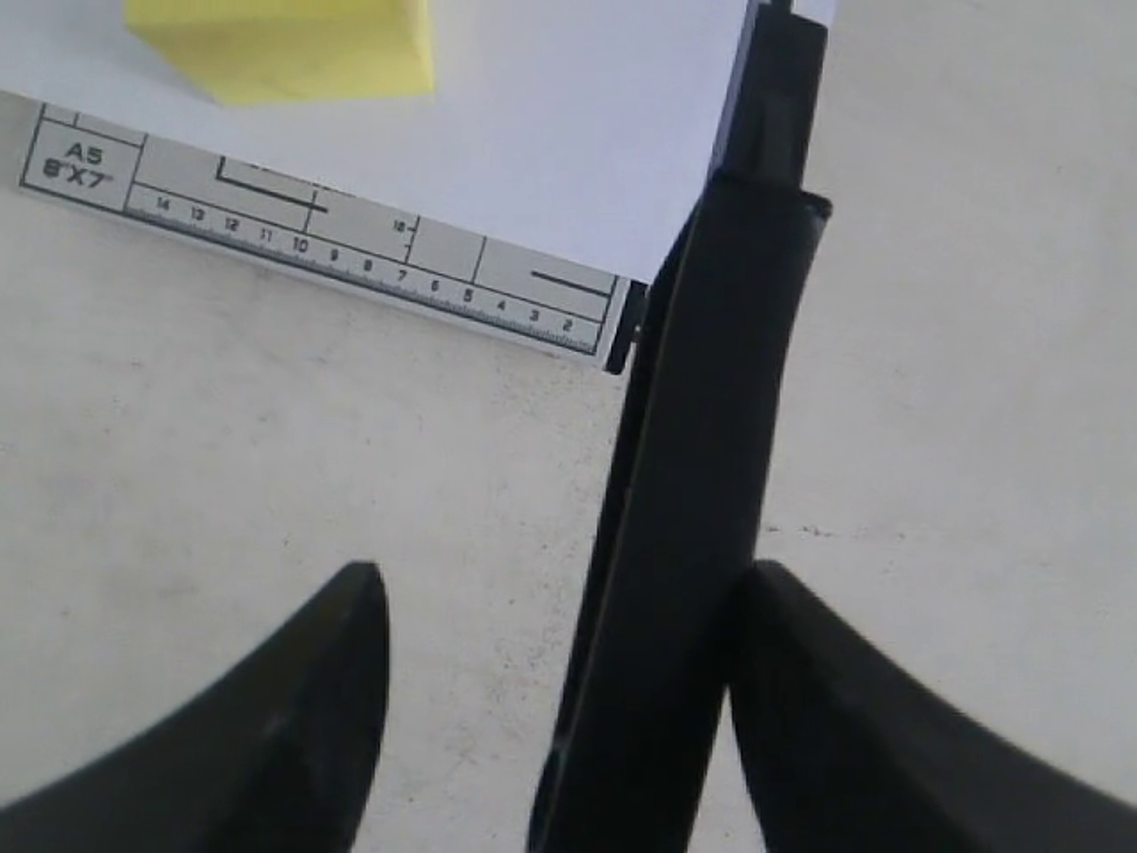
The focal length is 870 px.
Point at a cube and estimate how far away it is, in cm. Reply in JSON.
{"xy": [251, 52], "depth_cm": 21.0}
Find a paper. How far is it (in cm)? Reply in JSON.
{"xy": [562, 137], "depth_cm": 25.3}
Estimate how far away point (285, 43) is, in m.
0.21
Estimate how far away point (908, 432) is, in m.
0.29
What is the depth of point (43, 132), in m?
0.25
